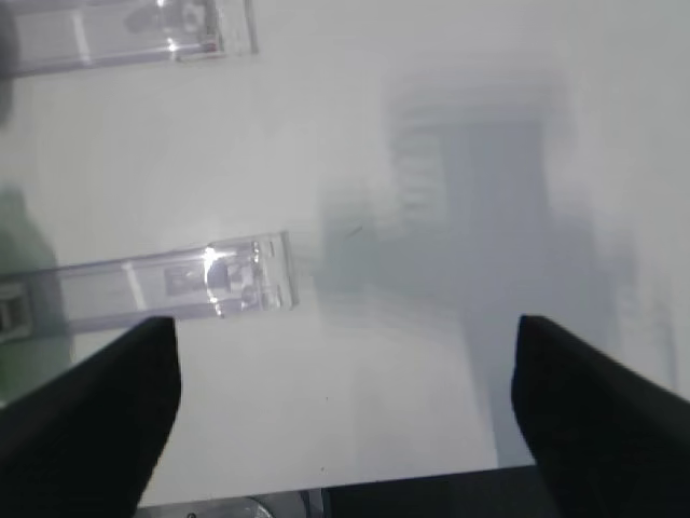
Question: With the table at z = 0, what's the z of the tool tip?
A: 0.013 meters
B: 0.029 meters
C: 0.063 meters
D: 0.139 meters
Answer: D

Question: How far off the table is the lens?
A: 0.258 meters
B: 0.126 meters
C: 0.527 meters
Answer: A

